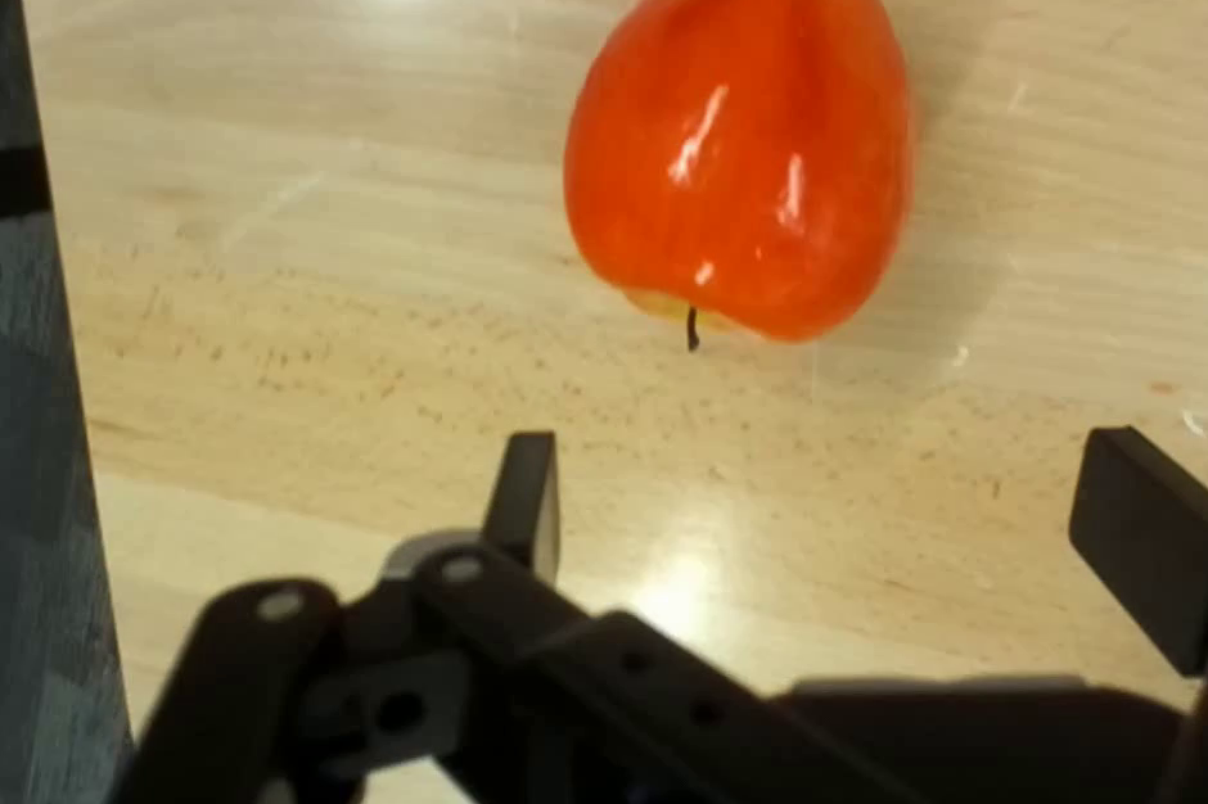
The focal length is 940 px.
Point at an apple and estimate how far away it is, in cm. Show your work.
Location: (740, 153)
Opposite edges: (563, 157), (913, 157)
Apparent size = 913 - 563 = 350 px
Physical size ~ 7.3 cm
Depth = focal length * physical size / apparent size = 940 * 7.3 / 350 = 19.6 cm
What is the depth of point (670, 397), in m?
0.281
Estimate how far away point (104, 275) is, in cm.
31.6
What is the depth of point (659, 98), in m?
0.182
